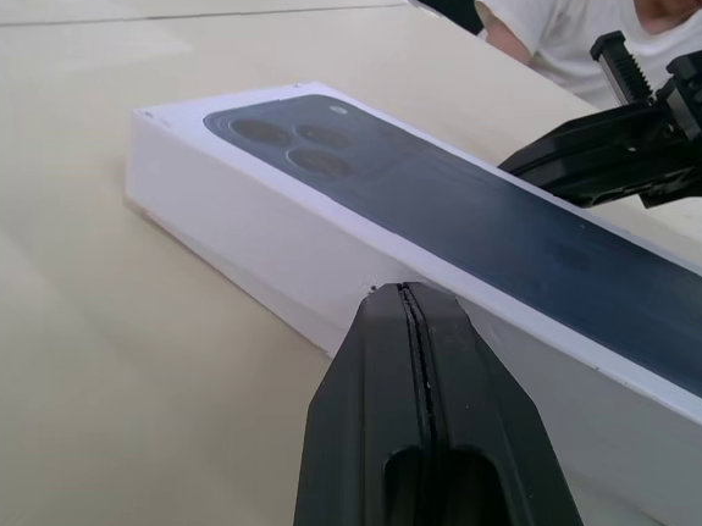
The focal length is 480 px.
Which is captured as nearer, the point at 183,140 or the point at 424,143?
the point at 183,140

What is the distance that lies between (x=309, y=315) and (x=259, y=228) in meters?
0.03

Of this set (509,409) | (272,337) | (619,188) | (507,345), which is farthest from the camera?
(619,188)

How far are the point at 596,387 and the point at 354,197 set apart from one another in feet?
0.23

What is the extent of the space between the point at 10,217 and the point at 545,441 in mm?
146

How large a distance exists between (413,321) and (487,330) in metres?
0.03

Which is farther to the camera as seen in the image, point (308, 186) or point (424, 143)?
point (424, 143)

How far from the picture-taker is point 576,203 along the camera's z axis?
0.20 m

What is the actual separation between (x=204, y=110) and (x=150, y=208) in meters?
0.03

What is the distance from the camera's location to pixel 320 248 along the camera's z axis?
115 mm

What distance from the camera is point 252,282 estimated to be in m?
0.14

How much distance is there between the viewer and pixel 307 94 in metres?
0.18

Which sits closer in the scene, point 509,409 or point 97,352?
point 509,409

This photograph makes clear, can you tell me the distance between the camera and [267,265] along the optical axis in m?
0.13

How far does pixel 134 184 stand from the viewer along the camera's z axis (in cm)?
14.4

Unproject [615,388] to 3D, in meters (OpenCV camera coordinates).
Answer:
(0.054, 0.026, 0.096)

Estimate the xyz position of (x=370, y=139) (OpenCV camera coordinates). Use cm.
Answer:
(0.7, -4.3, 16.5)

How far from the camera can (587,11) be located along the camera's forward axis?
83.6 centimetres

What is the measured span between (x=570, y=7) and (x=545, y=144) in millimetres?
824

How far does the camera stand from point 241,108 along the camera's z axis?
150 millimetres

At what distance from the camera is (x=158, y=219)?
0.484 feet

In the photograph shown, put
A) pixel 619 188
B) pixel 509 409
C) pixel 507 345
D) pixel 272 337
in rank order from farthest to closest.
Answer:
pixel 619 188
pixel 272 337
pixel 507 345
pixel 509 409

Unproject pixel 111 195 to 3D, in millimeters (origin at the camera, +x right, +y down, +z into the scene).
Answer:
(-77, -22, 155)
